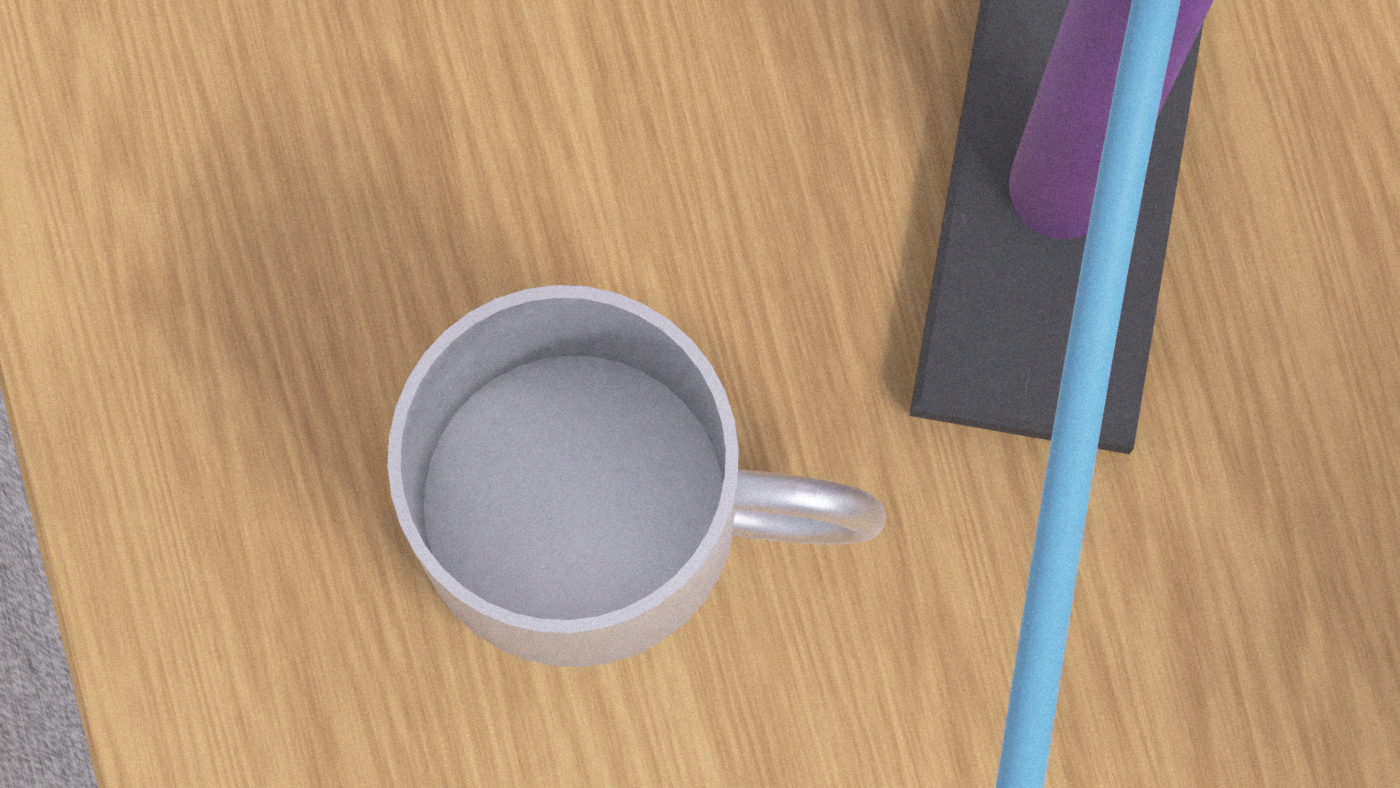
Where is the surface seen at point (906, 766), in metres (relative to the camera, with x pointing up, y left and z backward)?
(-0.094, -0.052, -1.090)

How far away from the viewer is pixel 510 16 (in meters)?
1.12

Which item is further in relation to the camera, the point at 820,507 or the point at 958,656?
the point at 958,656

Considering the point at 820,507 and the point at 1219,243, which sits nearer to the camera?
the point at 820,507

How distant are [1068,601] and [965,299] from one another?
24.7 centimetres

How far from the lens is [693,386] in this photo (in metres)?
1.05

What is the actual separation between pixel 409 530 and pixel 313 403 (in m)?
0.10

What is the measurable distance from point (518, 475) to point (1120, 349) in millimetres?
156

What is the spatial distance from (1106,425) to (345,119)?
0.693ft

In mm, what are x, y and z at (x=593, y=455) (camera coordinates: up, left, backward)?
(-16, 27, -1098)

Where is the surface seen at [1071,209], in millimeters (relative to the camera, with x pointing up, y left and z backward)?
(45, -91, -1057)

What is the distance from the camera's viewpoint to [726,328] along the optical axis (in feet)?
3.63

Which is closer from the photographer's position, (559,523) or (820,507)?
(820,507)

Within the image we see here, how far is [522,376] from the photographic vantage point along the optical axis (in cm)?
110.1

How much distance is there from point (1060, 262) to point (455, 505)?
16.5cm

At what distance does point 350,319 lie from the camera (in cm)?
110.7

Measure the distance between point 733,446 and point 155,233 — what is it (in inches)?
7.31

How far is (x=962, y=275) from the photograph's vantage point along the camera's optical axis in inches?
43.05

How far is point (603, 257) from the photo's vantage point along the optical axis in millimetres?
1109

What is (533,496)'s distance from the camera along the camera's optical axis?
3.596 ft

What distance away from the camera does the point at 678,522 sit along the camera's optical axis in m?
1.09
